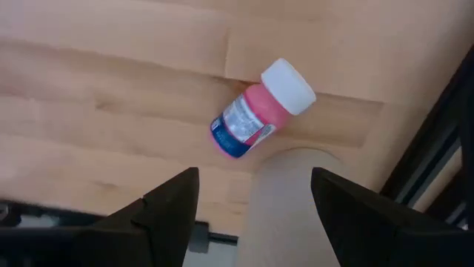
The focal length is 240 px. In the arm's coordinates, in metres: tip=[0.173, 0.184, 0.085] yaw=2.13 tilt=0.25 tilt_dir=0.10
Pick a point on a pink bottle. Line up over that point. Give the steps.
Pink bottle: at (259, 111)
Going straight down, the gripper lands at: (261, 111)
Offset right in the picture ~ -0.001 m
Offset up in the picture ~ 0.000 m
Picture right, in the arm's axes = (cos(yaw), sin(yaw)) = (cos(2.13), sin(2.13)) = (-0.531, 0.848)
Picture up, in the arm's axes = (-sin(yaw), cos(yaw)) = (-0.848, -0.531)
Move = offset right * picture right + offset up * picture up = -0.001 * (-0.531, 0.848) + 0.000 * (-0.848, -0.531) = (0.001, -0.001) m
Target = tip + move = (0.173, 0.184) + (0.001, -0.001) = (0.174, 0.183) m
Distance to move = sqrt(0.001**2 + (-0.001)**2) = 0.001 m
Lined up already (within 0.02 m)? 0.001 < 0.02, so yes
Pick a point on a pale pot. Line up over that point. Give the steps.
Pale pot: at (289, 200)
Going straight down, the gripper lands at: (261, 111)
Offset right in the picture ~ 0.022 m
Offset up in the picture ~ -0.053 m
Picture right, in the arm's axes = (cos(yaw), sin(yaw)) = (cos(2.13), sin(2.13)) = (-0.531, 0.848)
Picture up, in the arm's axes = (-sin(yaw), cos(yaw)) = (-0.848, -0.531)
Move = offset right * picture right + offset up * picture up = 0.022 * (-0.531, 0.848) + (-0.053) * (-0.848, -0.531) = (0.033, 0.047) m
Target = tip + move = (0.173, 0.184) + (0.033, 0.047) = (0.206, 0.231) m
Distance to move = sqrt(0.033**2 + 0.047**2) = 0.057 m
Lined up already (within 0.02 m)? 0.057 >= 0.02, so no
